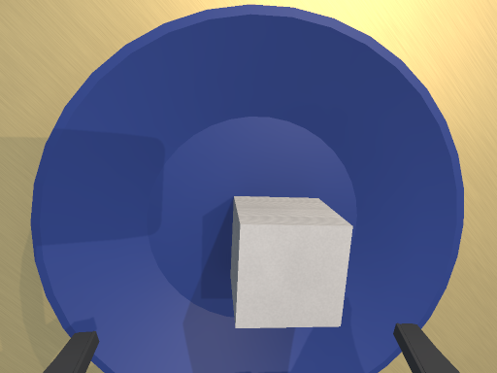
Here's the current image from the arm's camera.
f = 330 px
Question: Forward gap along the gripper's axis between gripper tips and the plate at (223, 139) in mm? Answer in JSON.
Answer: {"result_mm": 48}

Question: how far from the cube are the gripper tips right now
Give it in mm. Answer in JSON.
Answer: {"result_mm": 31}

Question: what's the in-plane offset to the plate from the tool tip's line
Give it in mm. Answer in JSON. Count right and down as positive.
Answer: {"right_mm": -9, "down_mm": -55}

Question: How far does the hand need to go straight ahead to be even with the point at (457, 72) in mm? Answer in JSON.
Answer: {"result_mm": 66}

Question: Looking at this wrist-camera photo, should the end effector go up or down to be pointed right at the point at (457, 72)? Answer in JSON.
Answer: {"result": "up"}

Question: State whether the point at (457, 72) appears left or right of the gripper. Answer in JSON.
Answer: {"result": "right"}

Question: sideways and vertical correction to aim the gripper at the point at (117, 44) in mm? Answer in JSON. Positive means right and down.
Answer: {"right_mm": -49, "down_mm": -90}

